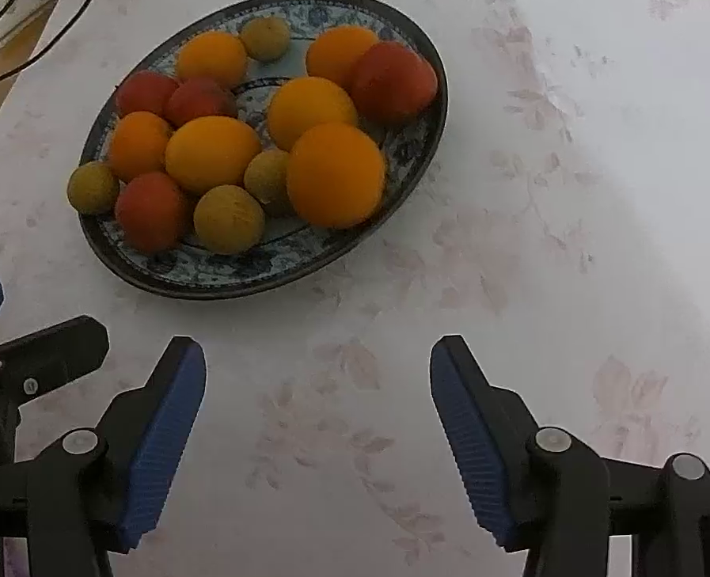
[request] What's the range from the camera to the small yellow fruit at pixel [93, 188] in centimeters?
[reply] Approx. 18.2 cm
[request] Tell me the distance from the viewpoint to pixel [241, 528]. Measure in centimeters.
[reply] Approx. 15.0 cm
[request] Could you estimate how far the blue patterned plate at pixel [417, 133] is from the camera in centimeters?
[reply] Approx. 18.1 cm
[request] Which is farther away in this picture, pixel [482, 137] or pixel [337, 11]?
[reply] Pixel [337, 11]
